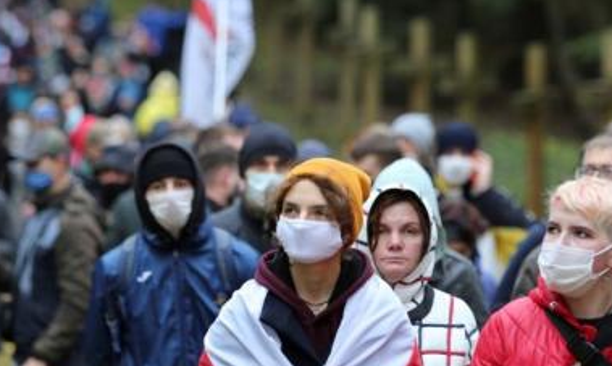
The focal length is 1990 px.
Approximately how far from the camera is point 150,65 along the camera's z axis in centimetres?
3611

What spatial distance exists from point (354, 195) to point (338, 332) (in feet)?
1.71

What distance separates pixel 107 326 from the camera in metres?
8.32

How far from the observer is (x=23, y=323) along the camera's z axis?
10891 millimetres

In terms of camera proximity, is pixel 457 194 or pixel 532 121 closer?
pixel 457 194

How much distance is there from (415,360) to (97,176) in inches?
255

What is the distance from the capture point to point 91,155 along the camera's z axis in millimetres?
13650

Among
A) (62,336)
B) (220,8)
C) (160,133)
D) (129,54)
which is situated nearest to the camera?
(62,336)

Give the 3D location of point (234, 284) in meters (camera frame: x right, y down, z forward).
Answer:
(-0.30, 0.42, 8.27)

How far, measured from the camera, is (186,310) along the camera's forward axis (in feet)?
26.8

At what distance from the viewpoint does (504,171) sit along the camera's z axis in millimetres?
31053

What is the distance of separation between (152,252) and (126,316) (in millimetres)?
293

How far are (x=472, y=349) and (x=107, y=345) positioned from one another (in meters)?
2.01

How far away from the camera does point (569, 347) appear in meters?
6.05

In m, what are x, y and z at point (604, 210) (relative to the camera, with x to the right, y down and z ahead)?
(0.95, 0.09, 6.33)

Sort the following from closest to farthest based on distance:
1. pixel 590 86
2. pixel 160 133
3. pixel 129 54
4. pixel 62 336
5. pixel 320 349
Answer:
pixel 320 349 → pixel 62 336 → pixel 160 133 → pixel 590 86 → pixel 129 54

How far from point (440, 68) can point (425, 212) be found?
2079 centimetres

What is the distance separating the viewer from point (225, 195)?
10.9 meters

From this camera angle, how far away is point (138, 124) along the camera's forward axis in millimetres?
22041

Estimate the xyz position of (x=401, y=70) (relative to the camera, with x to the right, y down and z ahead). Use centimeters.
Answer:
(134, -159, 2796)

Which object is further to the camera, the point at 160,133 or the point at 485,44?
the point at 485,44

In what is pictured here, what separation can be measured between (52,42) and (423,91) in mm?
12031

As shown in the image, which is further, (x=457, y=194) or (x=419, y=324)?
(x=457, y=194)
